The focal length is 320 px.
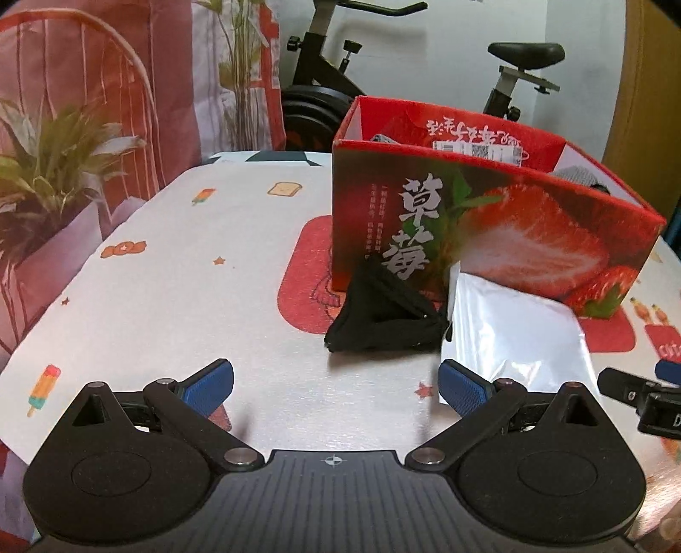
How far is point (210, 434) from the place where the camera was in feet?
0.22

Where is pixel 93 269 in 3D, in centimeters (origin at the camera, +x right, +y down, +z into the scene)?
(-27.0, -2.1, 28.1)

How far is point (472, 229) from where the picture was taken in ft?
0.68

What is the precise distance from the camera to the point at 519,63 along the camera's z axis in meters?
0.62

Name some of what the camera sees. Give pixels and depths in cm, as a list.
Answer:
- black folded cloth [383,317]: 21.8 cm
- table [178,272]: 28.3 cm
- white plastic pouch [510,335]: 20.4 cm
- red strawberry-printed box [489,221]: 20.2 cm
- exercise bike [340,72]: 78.4 cm

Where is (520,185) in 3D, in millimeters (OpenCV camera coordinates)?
(124, -68, 179)

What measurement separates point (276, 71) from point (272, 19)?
155 mm

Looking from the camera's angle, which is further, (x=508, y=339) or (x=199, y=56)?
(x=199, y=56)

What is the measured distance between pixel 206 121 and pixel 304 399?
52.5cm

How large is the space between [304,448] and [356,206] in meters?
0.16

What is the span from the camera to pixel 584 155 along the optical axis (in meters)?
0.28

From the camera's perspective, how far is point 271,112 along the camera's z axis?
28.67 inches

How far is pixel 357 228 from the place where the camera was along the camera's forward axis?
0.22 m

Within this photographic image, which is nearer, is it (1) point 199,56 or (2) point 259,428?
(2) point 259,428

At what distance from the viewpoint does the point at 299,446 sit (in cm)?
17.0

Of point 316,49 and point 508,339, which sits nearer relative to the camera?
point 508,339

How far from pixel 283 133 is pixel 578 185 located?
2.650ft

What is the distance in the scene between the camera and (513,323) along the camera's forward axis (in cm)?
21.0
